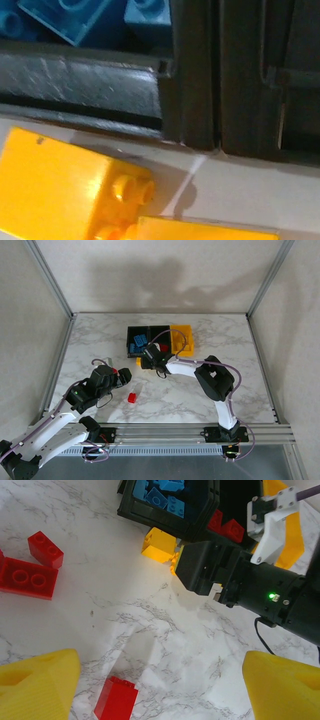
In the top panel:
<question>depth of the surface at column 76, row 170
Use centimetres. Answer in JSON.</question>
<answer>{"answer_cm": 10.7}</answer>
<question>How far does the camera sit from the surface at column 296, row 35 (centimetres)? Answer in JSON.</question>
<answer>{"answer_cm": 11.9}</answer>
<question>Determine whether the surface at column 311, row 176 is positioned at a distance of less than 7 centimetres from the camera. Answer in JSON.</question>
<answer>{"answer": false}</answer>
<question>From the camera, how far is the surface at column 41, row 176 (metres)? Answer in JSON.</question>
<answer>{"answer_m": 0.111}</answer>
